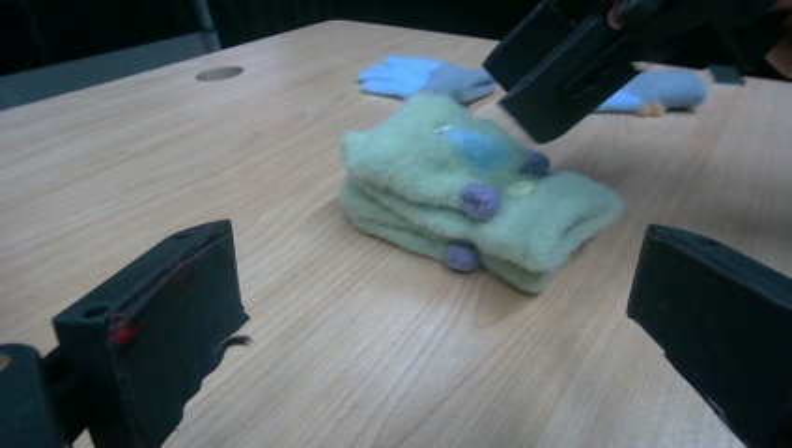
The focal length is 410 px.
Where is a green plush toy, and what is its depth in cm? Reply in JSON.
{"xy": [452, 191], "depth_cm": 16.7}
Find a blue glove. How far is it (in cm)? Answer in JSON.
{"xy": [406, 77], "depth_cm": 36.2}
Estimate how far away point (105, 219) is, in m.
0.23
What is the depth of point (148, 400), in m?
0.06
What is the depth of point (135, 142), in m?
0.31
